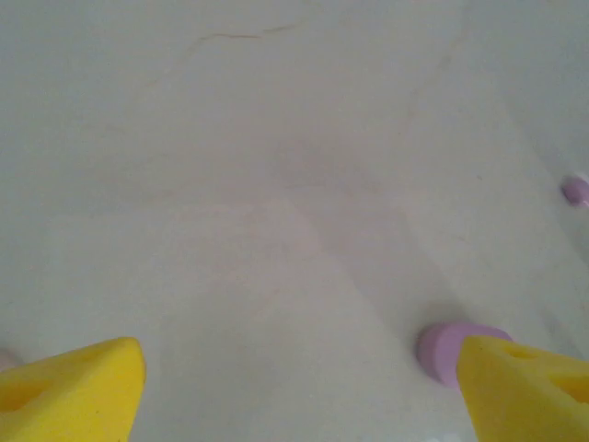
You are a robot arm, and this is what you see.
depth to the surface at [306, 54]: 10.4 in
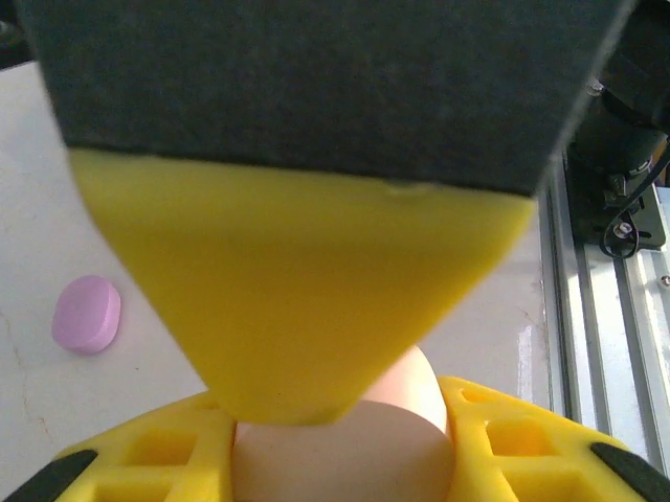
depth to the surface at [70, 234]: 14.7 in
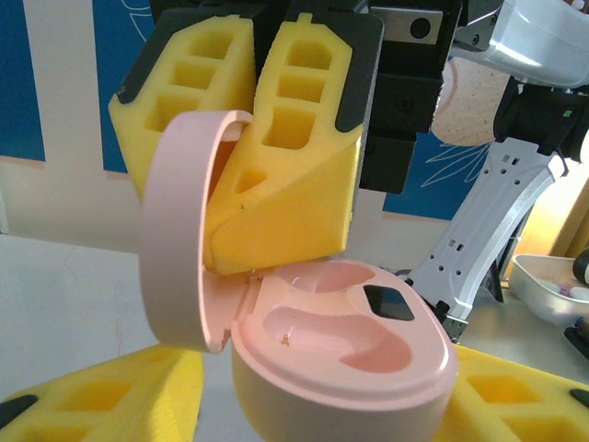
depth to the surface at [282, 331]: 2.7 in
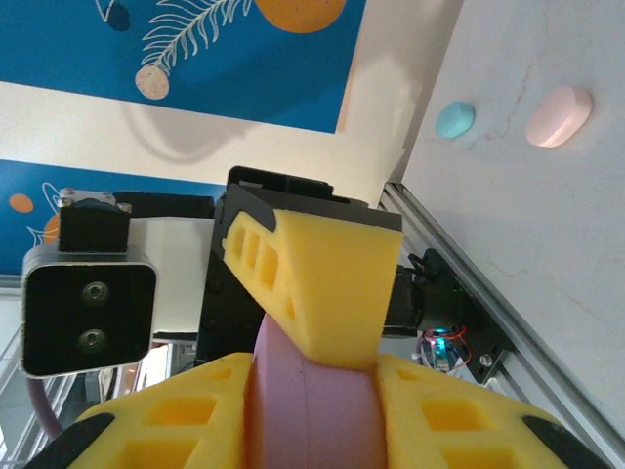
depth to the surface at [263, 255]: 3.8 in
